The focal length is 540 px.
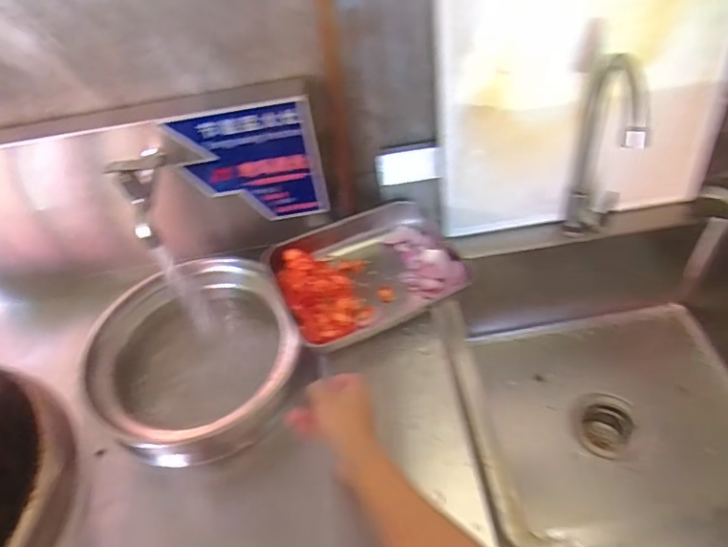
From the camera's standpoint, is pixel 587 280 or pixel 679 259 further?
pixel 587 280

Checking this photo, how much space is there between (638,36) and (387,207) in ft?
1.307

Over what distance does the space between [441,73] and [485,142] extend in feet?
0.399

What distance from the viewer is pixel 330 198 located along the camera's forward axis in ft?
2.751

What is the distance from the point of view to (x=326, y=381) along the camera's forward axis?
568 millimetres

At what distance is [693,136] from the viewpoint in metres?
0.781

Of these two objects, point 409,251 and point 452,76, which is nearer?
point 452,76

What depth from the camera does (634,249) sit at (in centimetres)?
95.9

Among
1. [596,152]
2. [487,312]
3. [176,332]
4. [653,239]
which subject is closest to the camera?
[596,152]

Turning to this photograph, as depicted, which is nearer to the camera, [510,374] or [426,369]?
[426,369]

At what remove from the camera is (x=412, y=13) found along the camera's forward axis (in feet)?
2.350

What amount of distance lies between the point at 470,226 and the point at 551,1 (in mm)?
327

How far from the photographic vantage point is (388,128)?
81.6 cm

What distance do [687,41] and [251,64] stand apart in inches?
22.53

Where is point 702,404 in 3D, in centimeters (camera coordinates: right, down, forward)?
(54.3, 21.0, 86.1)

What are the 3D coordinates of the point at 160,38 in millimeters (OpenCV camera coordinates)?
(-269, -309, 708)

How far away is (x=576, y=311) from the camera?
3.297 feet

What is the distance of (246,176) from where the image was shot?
31.10 inches

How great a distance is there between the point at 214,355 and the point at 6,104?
0.451 meters

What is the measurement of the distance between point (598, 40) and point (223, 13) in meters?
0.481

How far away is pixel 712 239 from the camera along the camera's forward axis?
0.844 m

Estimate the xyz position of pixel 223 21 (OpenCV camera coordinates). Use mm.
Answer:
(-184, -329, 703)

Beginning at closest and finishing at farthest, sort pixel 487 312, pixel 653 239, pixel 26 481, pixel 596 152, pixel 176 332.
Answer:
pixel 26 481
pixel 596 152
pixel 176 332
pixel 653 239
pixel 487 312
